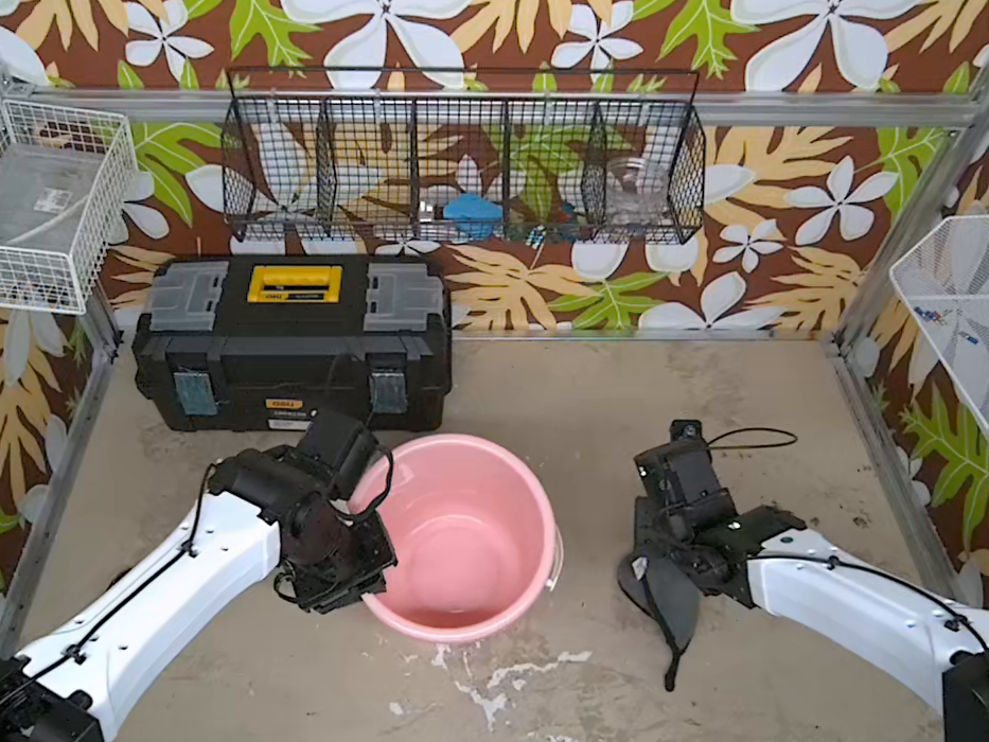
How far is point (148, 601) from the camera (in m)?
0.486
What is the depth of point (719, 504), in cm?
70.8
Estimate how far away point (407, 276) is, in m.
1.064
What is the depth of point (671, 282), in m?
1.198
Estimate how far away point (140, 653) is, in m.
0.464
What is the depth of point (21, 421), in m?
1.030
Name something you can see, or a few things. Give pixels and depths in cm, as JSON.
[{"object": "black wire basket", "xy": [416, 151], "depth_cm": 98.8}, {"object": "black yellow toolbox", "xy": [230, 343], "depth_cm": 98.3}, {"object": "blue item in basket", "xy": [475, 215], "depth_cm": 96.2}]
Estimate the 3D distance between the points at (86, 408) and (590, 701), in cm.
85.6
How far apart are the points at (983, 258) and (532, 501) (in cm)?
67.3
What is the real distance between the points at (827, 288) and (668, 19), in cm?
53.0
